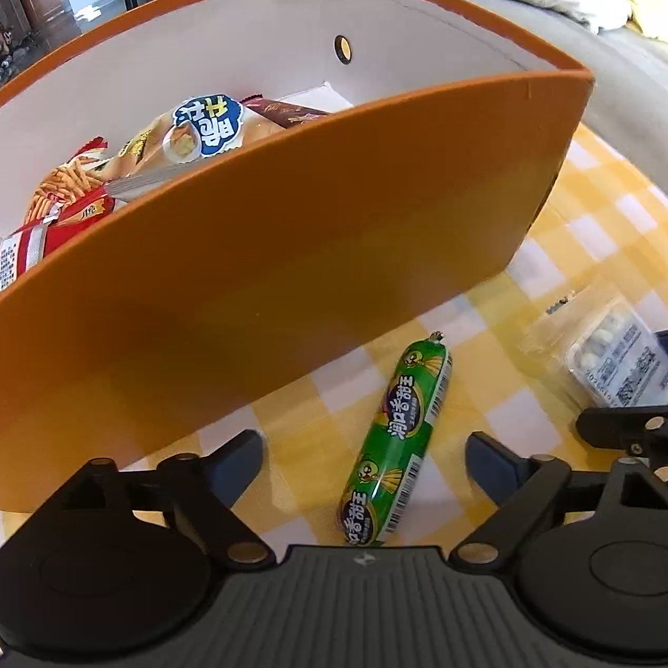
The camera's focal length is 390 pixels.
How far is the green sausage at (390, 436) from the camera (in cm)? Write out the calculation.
True size ≈ 2.3 cm
Endpoints: (369, 428), (426, 450)
Size in pixels = √((426 - 369)² + (450 - 428)²) = 61 px
Depth = focal length × true size / size in pixels = 390 × 2.3 / 61 = 14.7 cm
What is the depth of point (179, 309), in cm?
8.8
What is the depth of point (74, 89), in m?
0.15
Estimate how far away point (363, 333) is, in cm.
16.0
